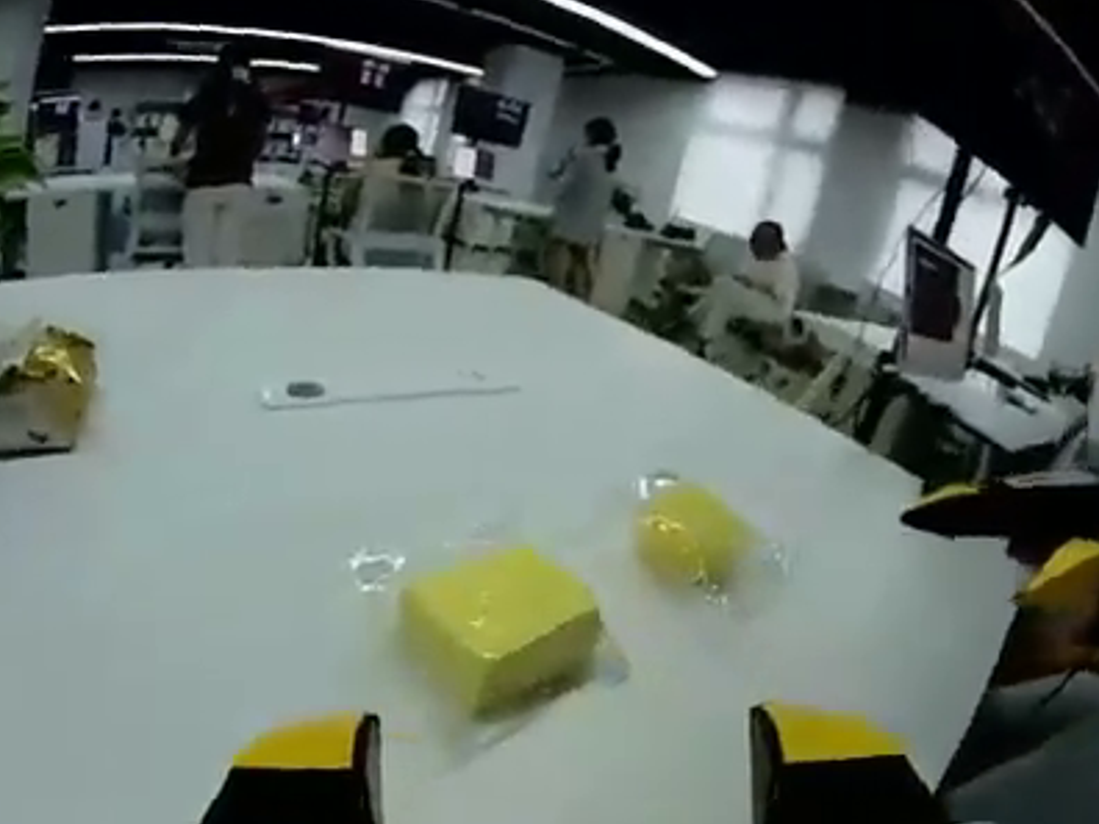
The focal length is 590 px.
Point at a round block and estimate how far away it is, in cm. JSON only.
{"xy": [692, 528], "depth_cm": 41.2}
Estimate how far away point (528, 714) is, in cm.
27.9
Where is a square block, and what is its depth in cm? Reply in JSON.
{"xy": [498, 622], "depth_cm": 28.1}
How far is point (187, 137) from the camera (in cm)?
209.5
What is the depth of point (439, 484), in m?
0.459
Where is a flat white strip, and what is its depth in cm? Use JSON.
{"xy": [389, 389], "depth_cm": 59.9}
